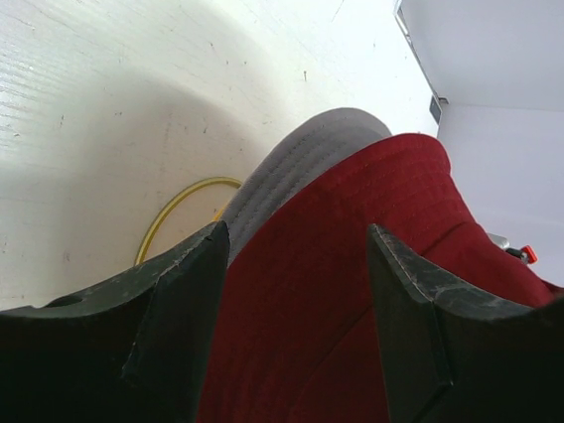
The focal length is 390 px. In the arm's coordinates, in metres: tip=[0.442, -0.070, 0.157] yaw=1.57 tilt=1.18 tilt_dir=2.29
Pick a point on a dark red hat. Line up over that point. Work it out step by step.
Dark red hat: pixel (294, 357)
Spot straight below the gripper: (86, 191)
Offset right in the picture ≈ -0.004 m
Offset up in the picture ≈ -0.053 m
Picture right, in the arm's axes = (cos(yaw), sin(yaw)) = (cos(1.57), sin(1.57)) = (0.001, 1.000)
Picture up, in the arm's axes = (-sin(yaw), cos(yaw)) = (-1.000, 0.001)
Move = offset right × picture right + offset up × picture up = -0.004 × (0.001, 1.000) + (-0.053) × (-1.000, 0.001) = (0.053, -0.004) m
New position = tip + move = (0.442, -0.070) + (0.053, -0.004) = (0.495, -0.074) m
Distance to move = √(0.053² + (-0.004)²) = 0.053 m
Lined up before the move (within 0.02 m)? 0.053 ≥ 0.02, so no
